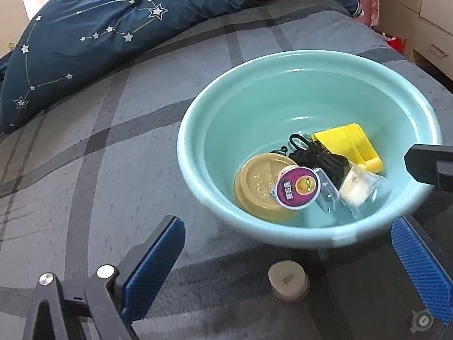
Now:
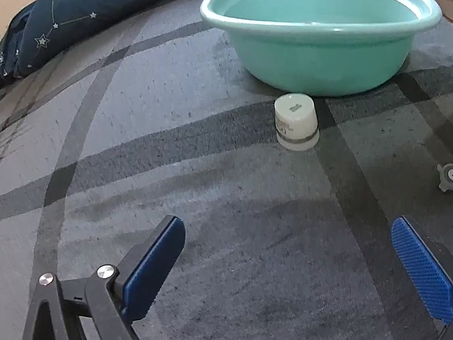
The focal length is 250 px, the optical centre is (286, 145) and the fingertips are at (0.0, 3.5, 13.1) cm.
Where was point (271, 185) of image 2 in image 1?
[271, 335]
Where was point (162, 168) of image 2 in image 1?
[175, 317]
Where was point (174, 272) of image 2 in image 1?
out of view
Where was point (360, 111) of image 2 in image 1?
[352, 258]
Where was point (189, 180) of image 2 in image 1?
[201, 329]
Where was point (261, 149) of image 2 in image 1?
[259, 302]
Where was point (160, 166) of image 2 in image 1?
[172, 314]
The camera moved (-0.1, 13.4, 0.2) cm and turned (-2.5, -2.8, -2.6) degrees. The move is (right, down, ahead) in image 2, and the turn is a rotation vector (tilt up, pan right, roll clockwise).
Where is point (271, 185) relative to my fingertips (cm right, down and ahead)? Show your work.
Same point in image 1: (271, 335)
Lens distortion: too large to triangulate
Depth by eye ≈ 18.3 cm
Right of the camera = (x - centre x) · depth / focal length = (271 - 286) · 18.3 / 250 = -1.1 cm
Down from the camera = (y - centre y) · depth / focal length = (185 - 145) · 18.3 / 250 = 2.9 cm
Offset = (right, down, depth) - fingertips = (-1.1, 2.9, 18.3) - (0.0, 3.5, 13.1) = (-1.1, -0.6, 5.2) cm
Between the fingers? no
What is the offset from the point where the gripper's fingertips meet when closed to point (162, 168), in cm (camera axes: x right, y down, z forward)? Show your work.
Same point in image 1: (175, 317)
Lens distortion: too large to triangulate
Depth by eye ≈ 20.0 cm
Right of the camera ≈ -10.9 cm
Down from the camera ≈ 2.0 cm
Offset = (right, down, depth) - fingertips = (-10.9, 2.0, 20.0) - (0.0, 3.5, 13.1) = (-10.9, -1.5, 6.9) cm
Between the fingers? no
